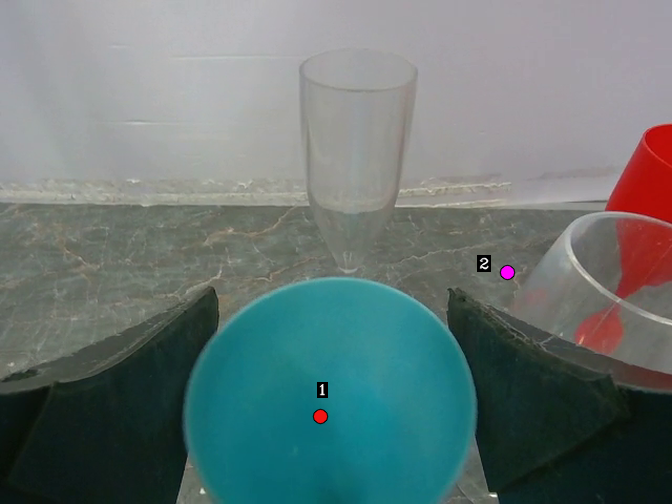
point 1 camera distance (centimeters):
13.4
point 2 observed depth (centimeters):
38.5
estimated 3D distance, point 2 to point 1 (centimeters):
30.4
